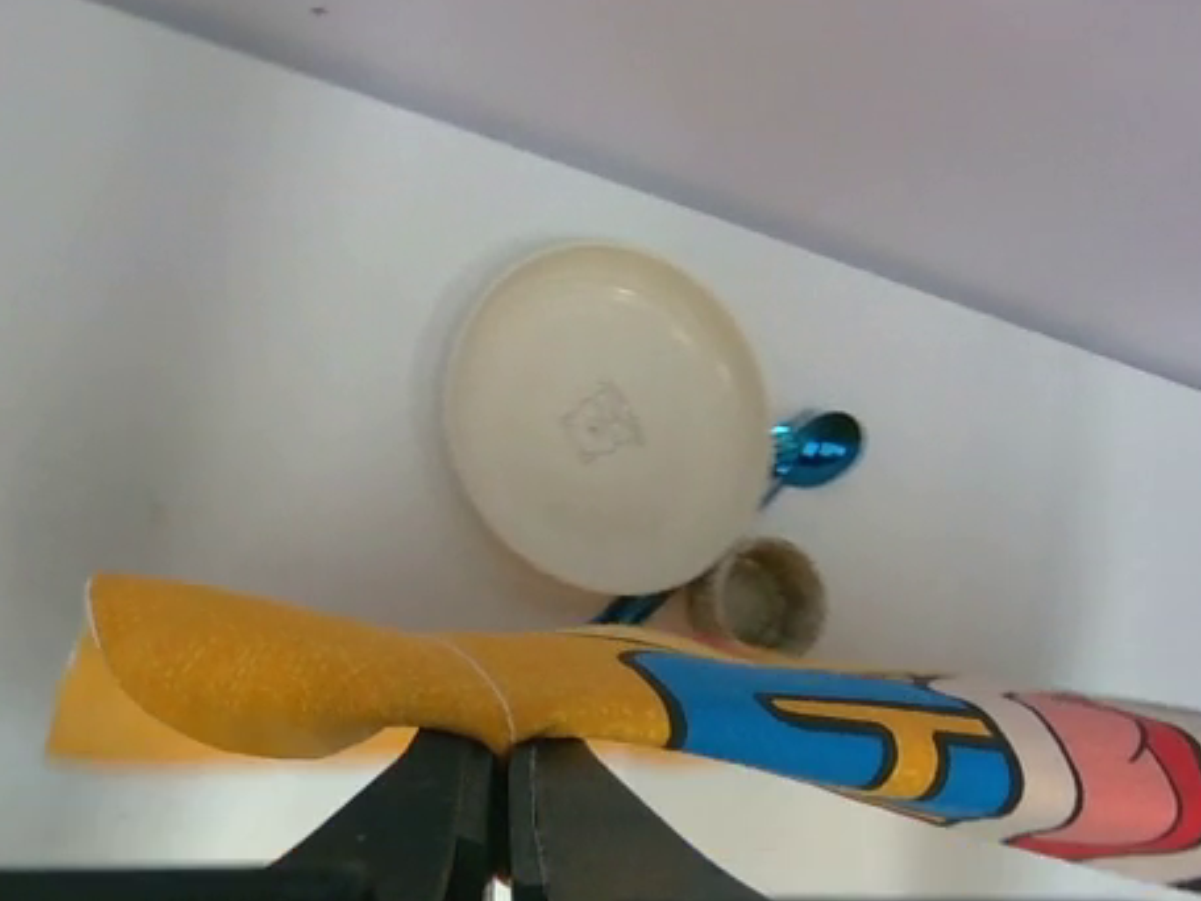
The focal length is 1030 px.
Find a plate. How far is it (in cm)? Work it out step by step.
Position in the image: (607, 407)
Opposite edges: (608, 246), (608, 594)
Apparent size = 594 − 246 = 348 px
Physical size ≈ 20.4 cm
Distance from the camera = focal length × physical size / apparent size = 1030 × 20.4 / 348 = 60.4 cm
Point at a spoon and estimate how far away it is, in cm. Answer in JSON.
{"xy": [817, 446], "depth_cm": 62.0}
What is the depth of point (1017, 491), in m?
0.692
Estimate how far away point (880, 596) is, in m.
0.643
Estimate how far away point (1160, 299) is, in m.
0.643
